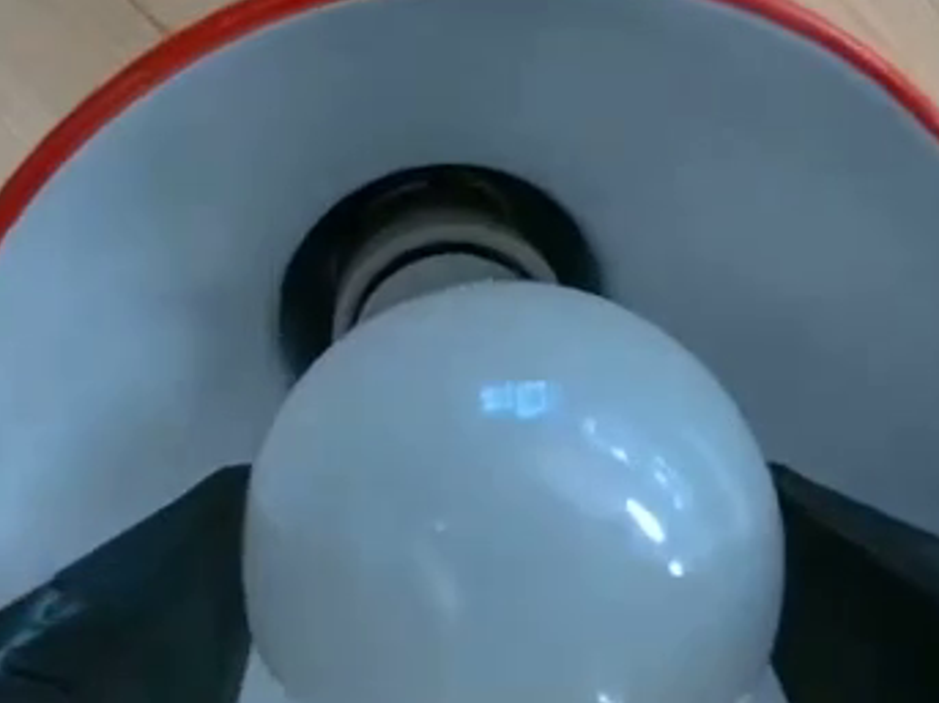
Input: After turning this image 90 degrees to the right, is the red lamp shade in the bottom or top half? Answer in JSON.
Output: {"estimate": "bottom"}
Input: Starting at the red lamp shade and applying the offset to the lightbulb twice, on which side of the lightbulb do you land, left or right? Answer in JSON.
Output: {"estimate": "left"}
